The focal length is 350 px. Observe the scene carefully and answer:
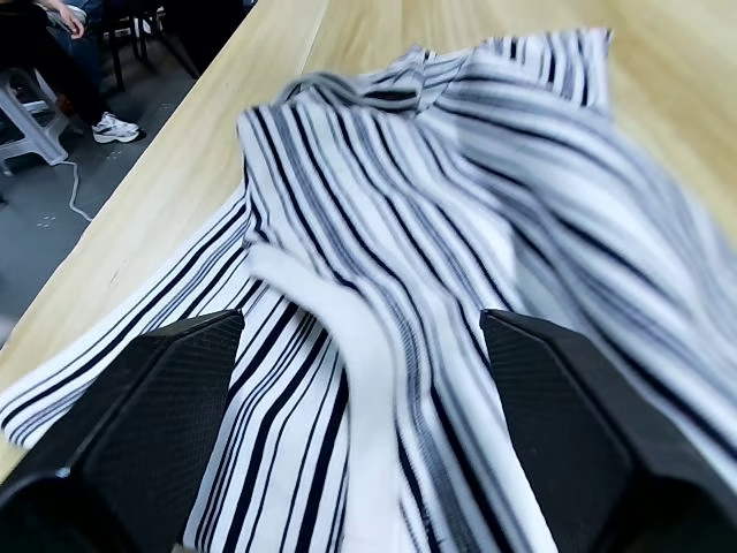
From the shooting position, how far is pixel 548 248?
0.129 m

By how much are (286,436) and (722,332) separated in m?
0.140

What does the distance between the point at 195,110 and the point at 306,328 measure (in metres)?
0.234

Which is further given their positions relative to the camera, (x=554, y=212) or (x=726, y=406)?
(x=554, y=212)

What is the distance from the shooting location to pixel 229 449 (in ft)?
0.356

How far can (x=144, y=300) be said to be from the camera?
15.3 cm

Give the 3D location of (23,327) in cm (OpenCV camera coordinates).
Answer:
(-15.3, 1.4, 15.4)

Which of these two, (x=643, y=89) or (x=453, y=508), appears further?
(x=643, y=89)

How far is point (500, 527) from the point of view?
0.288ft

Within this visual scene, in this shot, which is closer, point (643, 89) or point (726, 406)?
point (726, 406)

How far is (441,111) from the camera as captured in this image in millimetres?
190

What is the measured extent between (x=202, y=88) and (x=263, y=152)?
0.555ft

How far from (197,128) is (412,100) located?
15.5 centimetres

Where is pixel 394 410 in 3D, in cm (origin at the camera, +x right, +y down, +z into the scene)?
(0.8, 3.5, 10.9)

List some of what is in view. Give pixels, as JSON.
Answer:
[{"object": "white neck band", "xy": [344, 346]}]

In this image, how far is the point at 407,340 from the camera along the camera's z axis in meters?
0.120

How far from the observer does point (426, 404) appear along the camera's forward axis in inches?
4.27

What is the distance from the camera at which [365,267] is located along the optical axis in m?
0.139
